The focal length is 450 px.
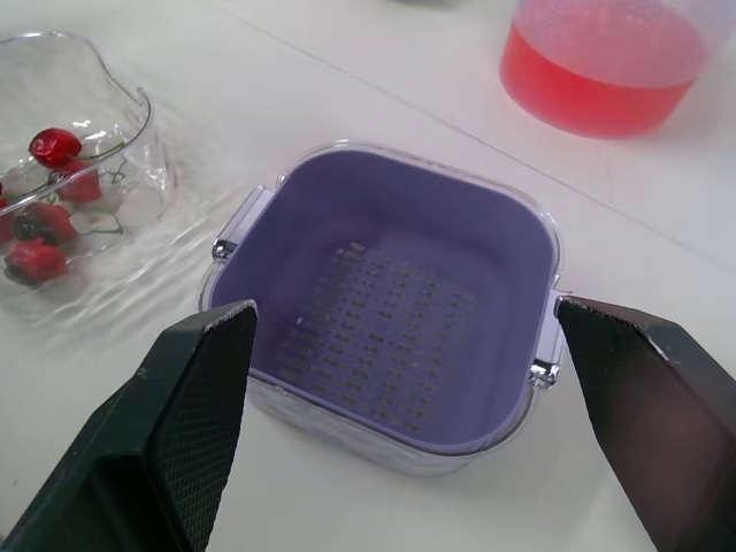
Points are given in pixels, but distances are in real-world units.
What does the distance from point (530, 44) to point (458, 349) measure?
252mm

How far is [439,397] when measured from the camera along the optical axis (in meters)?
0.236

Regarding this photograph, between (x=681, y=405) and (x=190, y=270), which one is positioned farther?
(x=190, y=270)

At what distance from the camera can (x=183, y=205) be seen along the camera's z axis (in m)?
0.315

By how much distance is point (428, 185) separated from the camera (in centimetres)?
24.0

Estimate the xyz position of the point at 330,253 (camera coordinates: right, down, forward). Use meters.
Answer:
(-0.024, -0.014, 0.284)

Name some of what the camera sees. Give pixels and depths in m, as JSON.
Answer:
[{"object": "purple colander", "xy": [403, 312], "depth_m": 0.264}]

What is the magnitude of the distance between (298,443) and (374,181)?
0.479 feet

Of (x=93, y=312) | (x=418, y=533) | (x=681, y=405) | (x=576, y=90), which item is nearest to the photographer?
(x=681, y=405)

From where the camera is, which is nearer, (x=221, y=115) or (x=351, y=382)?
(x=351, y=382)

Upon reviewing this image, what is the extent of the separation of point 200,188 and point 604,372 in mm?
306

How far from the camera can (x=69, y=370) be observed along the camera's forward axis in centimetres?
25.4

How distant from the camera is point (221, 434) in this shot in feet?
0.243

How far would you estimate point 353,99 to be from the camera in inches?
15.58

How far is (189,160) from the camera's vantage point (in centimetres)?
34.0

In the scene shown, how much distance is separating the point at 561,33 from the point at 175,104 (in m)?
0.309

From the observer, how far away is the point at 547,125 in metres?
0.386

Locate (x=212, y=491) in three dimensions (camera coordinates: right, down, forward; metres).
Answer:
(-0.024, 0.034, 0.070)
